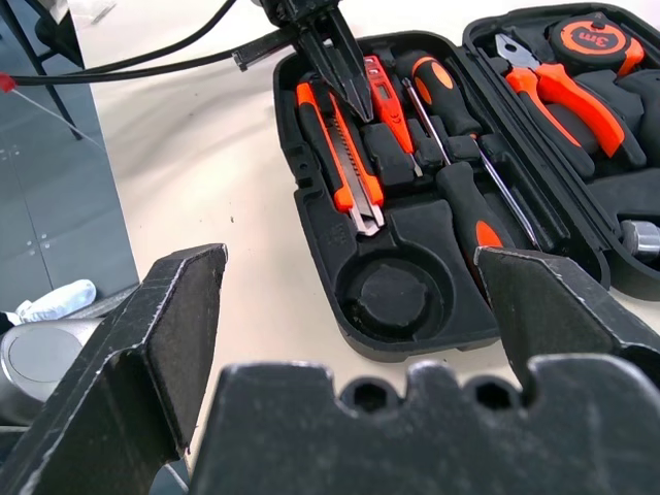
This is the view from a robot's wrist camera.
### How much farther from the viewer is point (264, 133) than the round dark hollow seen at (397, 293), in cm? Digits only.
9.7

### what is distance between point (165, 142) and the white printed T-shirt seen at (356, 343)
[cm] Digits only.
not in view

### Tell me which of point (532, 317) and point (452, 60) sits nearer to the lens.
point (532, 317)

